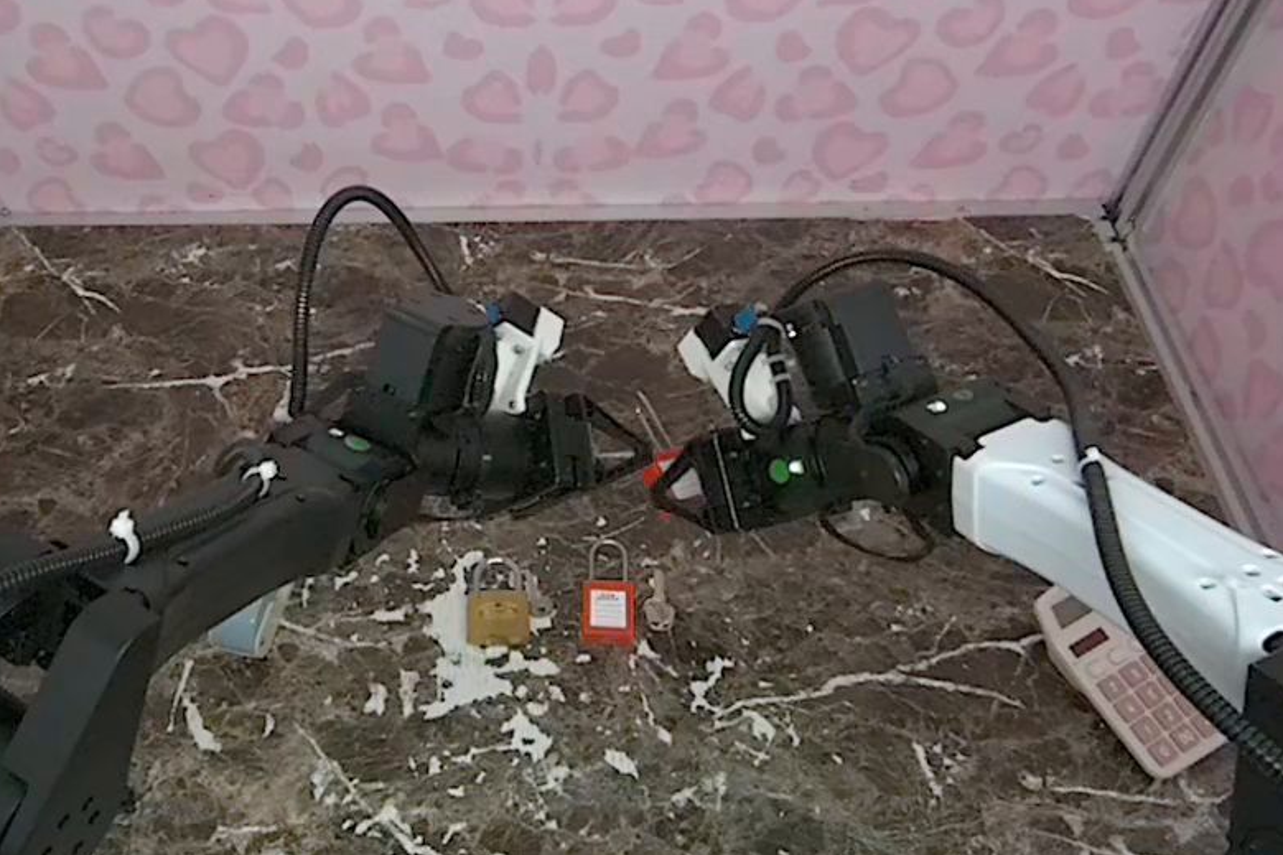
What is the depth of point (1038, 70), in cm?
114.0
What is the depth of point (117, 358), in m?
1.126
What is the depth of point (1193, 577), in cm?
51.3
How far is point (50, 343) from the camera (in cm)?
114.0
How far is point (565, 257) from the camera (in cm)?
120.2
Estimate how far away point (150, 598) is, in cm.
51.3
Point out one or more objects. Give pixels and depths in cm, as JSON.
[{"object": "red padlock", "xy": [611, 607], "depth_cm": 94.1}, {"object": "brass padlock", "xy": [496, 610], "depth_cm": 94.6}, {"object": "blue grey stapler", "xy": [237, 636], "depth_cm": 92.1}]
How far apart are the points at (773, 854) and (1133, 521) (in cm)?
41.4
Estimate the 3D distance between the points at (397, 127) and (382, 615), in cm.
47.6
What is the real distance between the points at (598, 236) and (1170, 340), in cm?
55.7
